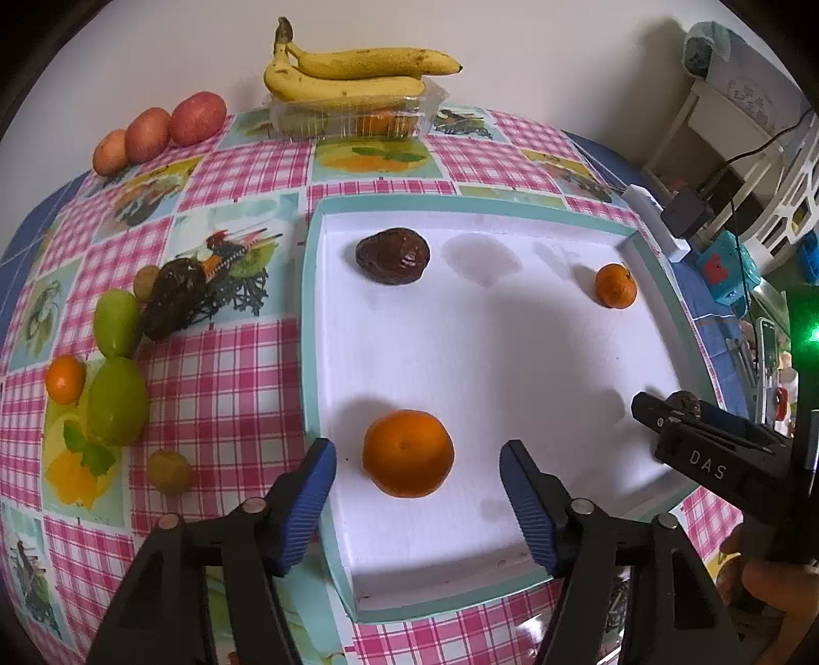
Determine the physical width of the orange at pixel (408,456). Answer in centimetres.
approx. 3.6 centimetres

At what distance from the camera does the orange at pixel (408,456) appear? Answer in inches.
approx. 4.5 inches

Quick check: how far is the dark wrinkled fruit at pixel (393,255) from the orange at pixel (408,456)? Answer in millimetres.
approx. 103 millimetres

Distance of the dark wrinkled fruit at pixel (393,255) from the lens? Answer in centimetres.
approx. 16.0 centimetres

